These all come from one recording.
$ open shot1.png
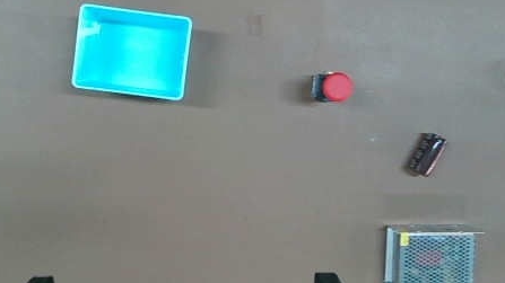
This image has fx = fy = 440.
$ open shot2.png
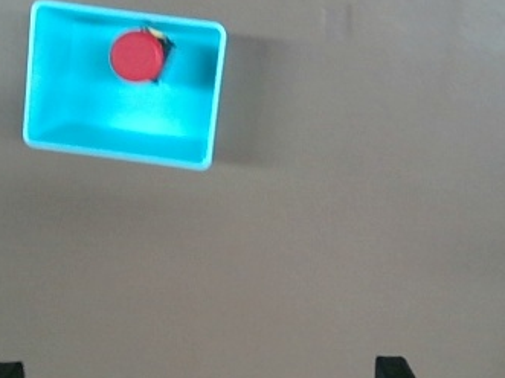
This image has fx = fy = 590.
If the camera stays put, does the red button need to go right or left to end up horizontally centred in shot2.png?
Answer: Right
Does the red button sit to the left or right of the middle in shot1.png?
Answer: Right
